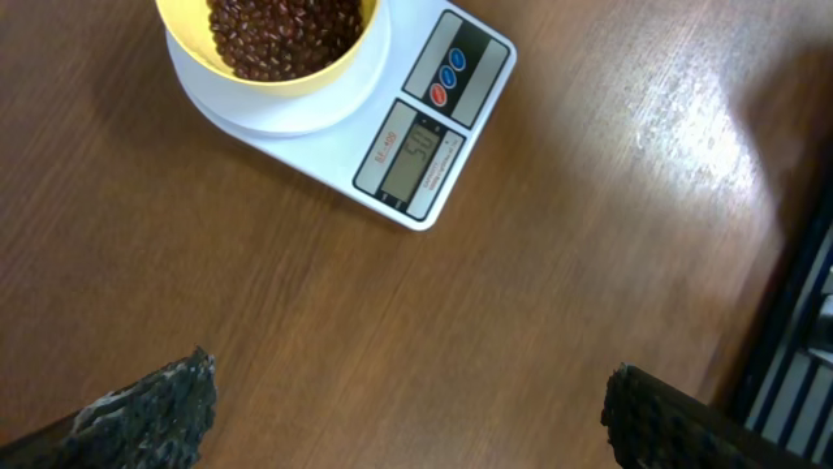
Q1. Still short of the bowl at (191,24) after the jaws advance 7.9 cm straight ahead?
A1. Yes.

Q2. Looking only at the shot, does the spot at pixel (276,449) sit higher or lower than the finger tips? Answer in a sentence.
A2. The spot at pixel (276,449) is lower in the shot.

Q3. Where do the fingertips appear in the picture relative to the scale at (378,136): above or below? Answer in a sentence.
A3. The fingertips appear below the scale at (378,136) in the picture.

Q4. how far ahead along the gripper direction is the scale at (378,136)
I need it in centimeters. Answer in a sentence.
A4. Along the gripper's pointing direction, the scale lies ahead of the fingertips by 21.4 cm.

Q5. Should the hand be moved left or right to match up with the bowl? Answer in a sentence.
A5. To center on the bowl, the arm must translate left.

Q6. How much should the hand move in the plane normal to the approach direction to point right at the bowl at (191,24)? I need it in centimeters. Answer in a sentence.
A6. The sideways and vertical offset from the gripper's axis to the bowl at (191,24) is 12.8 cm left and 7.5 cm up.

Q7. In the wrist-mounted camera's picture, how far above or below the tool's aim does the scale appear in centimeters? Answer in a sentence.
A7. The end-effector-frame vertical offset from the gripper line to the scale comes out to 0.7 cm up.

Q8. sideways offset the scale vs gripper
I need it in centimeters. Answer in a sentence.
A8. The left/right gap between the gripper fingers and the scale measures 2.6 cm left.

